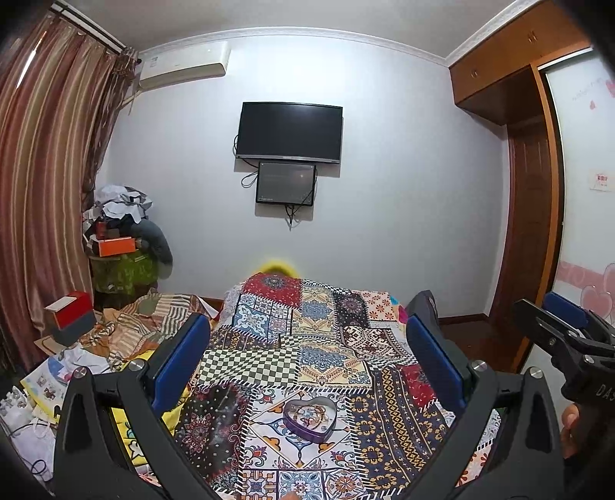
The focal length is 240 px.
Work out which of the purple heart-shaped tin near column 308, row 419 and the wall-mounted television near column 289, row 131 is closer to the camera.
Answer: purple heart-shaped tin
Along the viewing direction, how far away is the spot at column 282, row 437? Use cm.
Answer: 31
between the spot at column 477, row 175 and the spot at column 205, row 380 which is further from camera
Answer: spot at column 477, row 175
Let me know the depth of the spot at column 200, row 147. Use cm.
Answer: 155
